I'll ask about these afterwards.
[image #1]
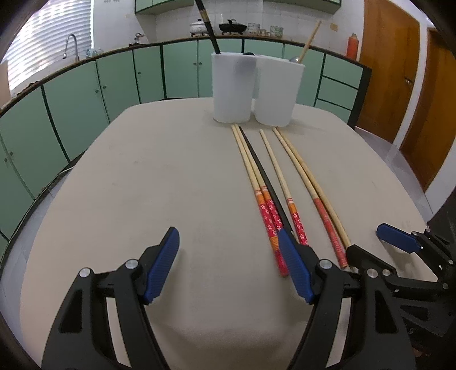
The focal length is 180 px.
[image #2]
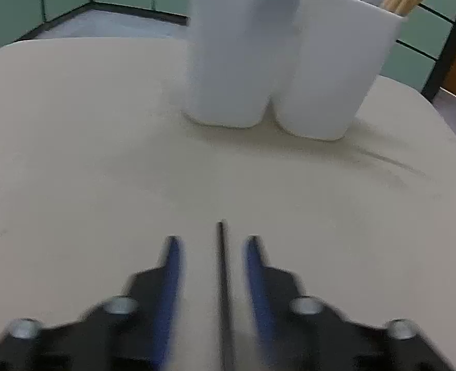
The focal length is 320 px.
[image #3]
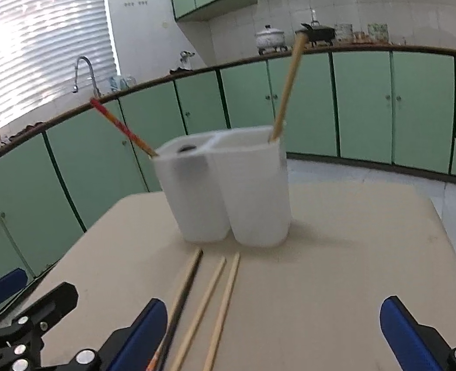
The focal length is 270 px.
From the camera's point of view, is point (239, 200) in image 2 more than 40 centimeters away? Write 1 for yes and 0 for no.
0

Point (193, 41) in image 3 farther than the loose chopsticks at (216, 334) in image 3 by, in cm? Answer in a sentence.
From the camera, point (193, 41) in image 3 is more distant than the loose chopsticks at (216, 334) in image 3 by 225.0 centimeters.

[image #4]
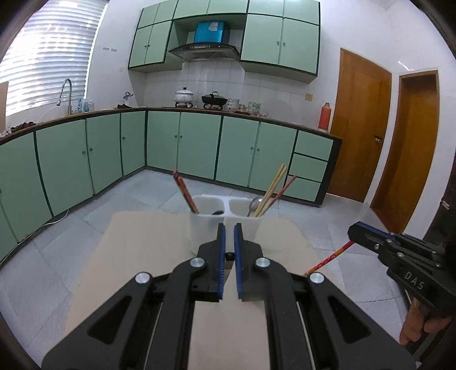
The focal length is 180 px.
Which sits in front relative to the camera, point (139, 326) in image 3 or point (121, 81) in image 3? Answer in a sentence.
Weighing point (139, 326) in image 3 against point (121, 81) in image 3 for camera distance, the nearer is point (139, 326) in image 3.

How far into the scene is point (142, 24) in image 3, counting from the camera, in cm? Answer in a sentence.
The distance between the lens and point (142, 24) in image 3 is 202.0 centimeters.

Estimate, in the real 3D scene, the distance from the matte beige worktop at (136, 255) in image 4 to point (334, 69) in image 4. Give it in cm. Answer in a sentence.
The straight-line distance between the matte beige worktop at (136, 255) in image 4 and point (334, 69) in image 4 is 253.4 centimeters.

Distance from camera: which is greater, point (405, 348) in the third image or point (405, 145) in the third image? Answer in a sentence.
Between point (405, 348) in the third image and point (405, 145) in the third image, the greater distance from the camera belongs to point (405, 145) in the third image.

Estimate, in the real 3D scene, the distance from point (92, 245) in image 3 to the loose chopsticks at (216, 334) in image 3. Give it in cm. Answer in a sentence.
Going straight from point (92, 245) in image 3 to the loose chopsticks at (216, 334) in image 3 covers 30.6 centimeters.

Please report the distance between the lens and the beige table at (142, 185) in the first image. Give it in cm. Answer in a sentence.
The depth of the beige table at (142, 185) in the first image is 18.2 centimeters.

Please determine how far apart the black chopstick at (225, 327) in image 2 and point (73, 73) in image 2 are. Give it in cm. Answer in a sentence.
The real-world distance between the black chopstick at (225, 327) in image 2 and point (73, 73) in image 2 is approximately 26.5 centimeters.

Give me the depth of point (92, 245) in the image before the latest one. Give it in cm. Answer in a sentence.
The camera sees point (92, 245) in the image before the latest one at a depth of 41.1 centimeters.

